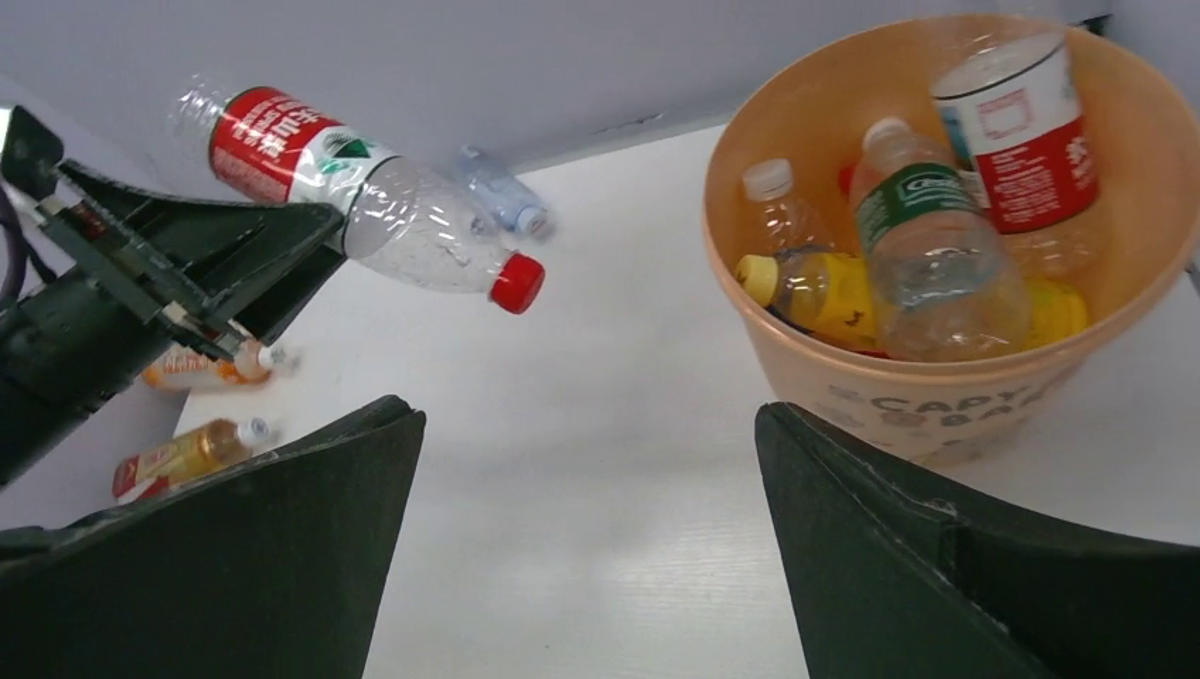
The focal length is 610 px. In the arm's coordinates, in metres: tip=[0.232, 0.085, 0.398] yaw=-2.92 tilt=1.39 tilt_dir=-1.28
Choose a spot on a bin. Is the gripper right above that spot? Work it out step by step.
Bin: pixel (906, 403)
Where the gripper would land: (770, 592)
Gap right in the picture ≈ 0.099 m
Gap up in the picture ≈ 0.067 m
Picture right, in the arm's axes = (cos(yaw), sin(yaw)) = (cos(-2.92), sin(-2.92)) = (-0.976, -0.220)
Picture up, in the arm's axes = (-sin(yaw), cos(yaw)) = (0.220, -0.976)
Move = gap right × picture right + gap up × picture up = 0.099 × (-0.976, -0.220) + 0.067 × (0.220, -0.976) = (-0.082, -0.087) m
New position = tip + move = (0.232, 0.085) + (-0.082, -0.087) = (0.150, -0.002) m
Length of the move = √((-0.082)² + (-0.087)²) = 0.120 m
Lined up (within 0.02 m)? 0.120 ≥ 0.02, so no
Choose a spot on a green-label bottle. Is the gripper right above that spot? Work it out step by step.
Green-label bottle: pixel (920, 241)
Where the gripper would land: (770, 592)
Gap right in the picture ≈ 0.114 m
Gap up in the picture ≈ 0.124 m
Picture right, in the arm's axes = (cos(yaw), sin(yaw)) = (cos(-2.92), sin(-2.92)) = (-0.976, -0.220)
Picture up, in the arm's axes = (-sin(yaw), cos(yaw)) = (0.220, -0.976)
Move = gap right × picture right + gap up × picture up = 0.114 × (-0.976, -0.220) + 0.124 × (0.220, -0.976) = (-0.084, -0.146) m
New position = tip + move = (0.232, 0.085) + (-0.084, -0.146) = (0.148, -0.061) m
Length of the move = √((-0.084)² + (-0.146)²) = 0.168 m
Lined up (within 0.02 m)? 0.168 ≥ 0.02, so no
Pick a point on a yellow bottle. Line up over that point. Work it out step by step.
Yellow bottle: pixel (828, 290)
Where the gripper would land: (770, 592)
Gap right in the picture ≈ 0.073 m
Gap up in the picture ≈ 0.142 m
Picture right, in the arm's axes = (cos(yaw), sin(yaw)) = (cos(-2.92), sin(-2.92)) = (-0.976, -0.220)
Picture up, in the arm's axes = (-sin(yaw), cos(yaw)) = (0.220, -0.976)
Move = gap right × picture right + gap up × picture up = 0.073 × (-0.976, -0.220) + 0.142 × (0.220, -0.976) = (-0.040, -0.155) m
New position = tip + move = (0.232, 0.085) + (-0.040, -0.155) = (0.192, -0.070) m
Length of the move = √((-0.040)² + (-0.155)²) = 0.160 m
Lined up to begin with (within 0.02 m)? 0.160 ≥ 0.02, so no
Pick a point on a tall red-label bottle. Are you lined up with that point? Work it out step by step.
Tall red-label bottle: pixel (1023, 135)
Where the gripper would land: (770, 592)
Gap right in the picture ≈ 0.183 m
Gap up in the picture ≈ 0.194 m
Picture right, in the arm's axes = (cos(yaw), sin(yaw)) = (cos(-2.92), sin(-2.92)) = (-0.976, -0.220)
Picture up, in the arm's axes = (-sin(yaw), cos(yaw)) = (0.220, -0.976)
Move = gap right × picture right + gap up × picture up = 0.183 × (-0.976, -0.220) + 0.194 × (0.220, -0.976) = (-0.136, -0.230) m
New position = tip + move = (0.232, 0.085) + (-0.136, -0.230) = (0.096, -0.145) m
Length of the move = √((-0.136)² + (-0.230)²) = 0.267 m
Lined up (within 0.02 m)? 0.267 ≥ 0.02, so no
